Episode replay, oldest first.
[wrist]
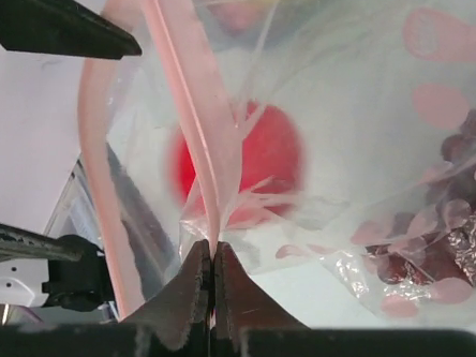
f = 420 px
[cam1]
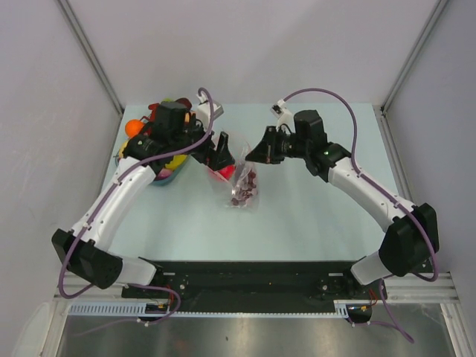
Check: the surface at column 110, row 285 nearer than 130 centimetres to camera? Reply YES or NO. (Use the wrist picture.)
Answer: YES
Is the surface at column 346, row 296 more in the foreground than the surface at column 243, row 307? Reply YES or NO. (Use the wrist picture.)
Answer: NO
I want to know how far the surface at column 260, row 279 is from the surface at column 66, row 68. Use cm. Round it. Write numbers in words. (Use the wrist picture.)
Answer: Forty-eight centimetres
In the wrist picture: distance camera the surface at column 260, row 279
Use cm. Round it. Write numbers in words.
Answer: Forty-five centimetres
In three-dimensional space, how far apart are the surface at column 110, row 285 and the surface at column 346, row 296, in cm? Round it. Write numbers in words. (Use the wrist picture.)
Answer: Thirty-two centimetres
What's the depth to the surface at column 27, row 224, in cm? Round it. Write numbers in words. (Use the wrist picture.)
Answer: Eighty-three centimetres
